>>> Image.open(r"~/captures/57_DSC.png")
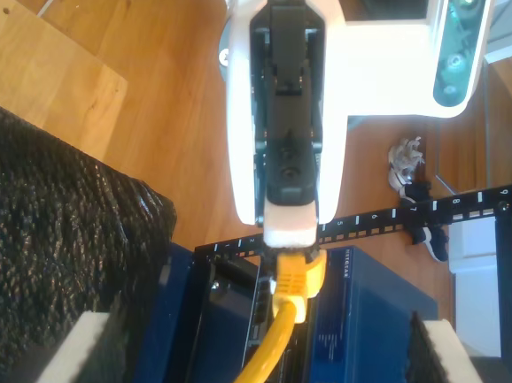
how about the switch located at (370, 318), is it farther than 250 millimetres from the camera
Yes.
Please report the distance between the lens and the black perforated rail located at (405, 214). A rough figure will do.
565 millimetres.
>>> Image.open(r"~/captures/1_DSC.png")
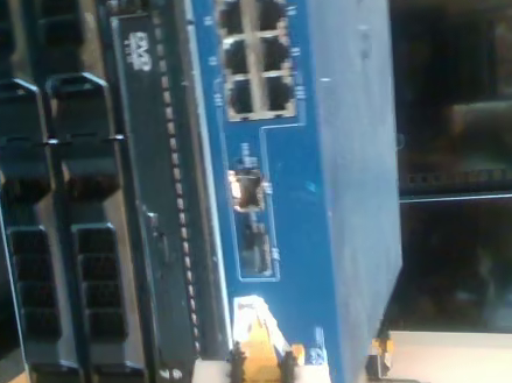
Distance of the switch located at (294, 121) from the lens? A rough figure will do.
260 millimetres.
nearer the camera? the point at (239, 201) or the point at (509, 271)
The point at (239, 201).
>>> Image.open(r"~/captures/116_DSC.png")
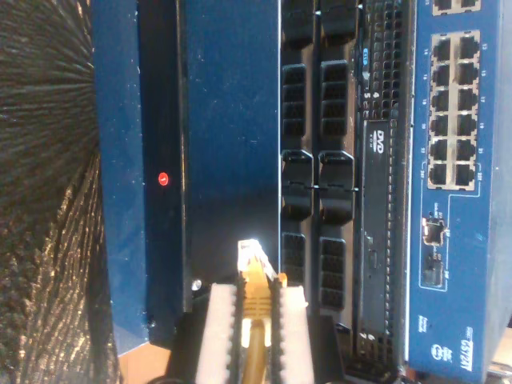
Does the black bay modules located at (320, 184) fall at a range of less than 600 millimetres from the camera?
Yes.
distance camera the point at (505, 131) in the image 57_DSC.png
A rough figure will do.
4243 millimetres.
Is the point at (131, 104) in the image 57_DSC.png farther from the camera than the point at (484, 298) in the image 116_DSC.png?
Yes.
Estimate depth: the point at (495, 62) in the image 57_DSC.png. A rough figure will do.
4203 millimetres.
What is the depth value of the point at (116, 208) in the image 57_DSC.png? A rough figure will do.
616 millimetres.
